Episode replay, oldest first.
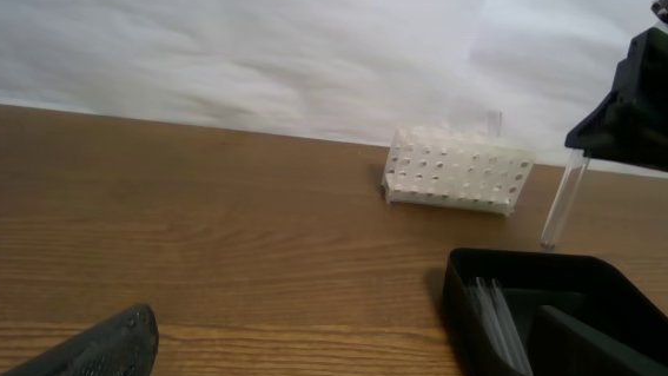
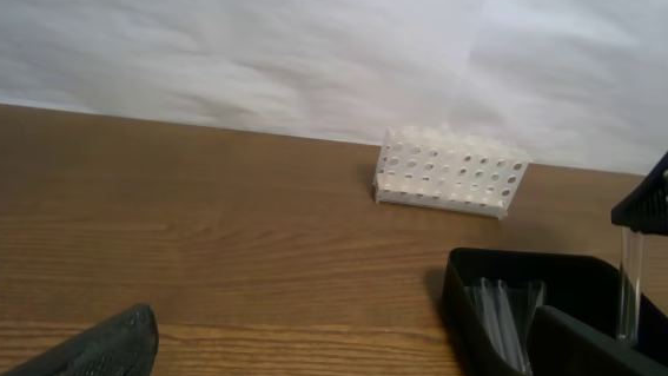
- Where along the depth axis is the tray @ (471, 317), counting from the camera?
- About 306 mm
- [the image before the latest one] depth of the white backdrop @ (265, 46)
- About 566 mm
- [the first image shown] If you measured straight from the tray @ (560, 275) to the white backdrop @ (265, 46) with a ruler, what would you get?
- About 482 mm
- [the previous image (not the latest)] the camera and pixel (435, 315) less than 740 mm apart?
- Yes
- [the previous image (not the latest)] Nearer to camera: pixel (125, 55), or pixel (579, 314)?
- Pixel (579, 314)
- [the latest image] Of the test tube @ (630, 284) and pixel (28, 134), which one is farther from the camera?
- Pixel (28, 134)
